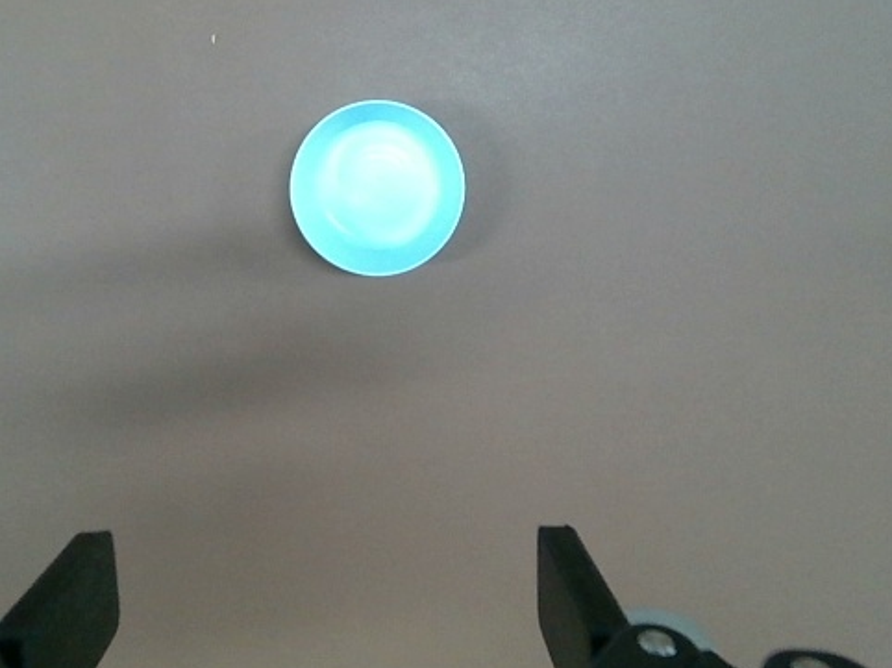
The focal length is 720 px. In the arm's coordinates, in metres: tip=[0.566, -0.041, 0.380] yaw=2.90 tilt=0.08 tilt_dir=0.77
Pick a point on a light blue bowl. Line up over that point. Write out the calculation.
Light blue bowl: at (376, 185)
Going straight down, the gripper lands at: (374, 274)
Gap right in the image ≈ 0.001 m
Gap up in the image ≈ 0.061 m
Image right, in the arm's axes = (cos(yaw), sin(yaw)) = (cos(2.90), sin(2.90)) = (-0.971, 0.239)
Image up, in the arm's axes = (-sin(yaw), cos(yaw)) = (-0.239, -0.971)
Move = gap right × image right + gap up × image up = 0.001 × (-0.971, 0.239) + 0.061 × (-0.239, -0.971) = (-0.016, -0.059) m
New position = tip + move = (0.566, -0.041) + (-0.016, -0.059) = (0.550, -0.100) m
Length of the move = √((-0.016)² + (-0.059)²) = 0.061 m
Lined up before moving (within 0.02 m)? 0.061 ≥ 0.02, so no
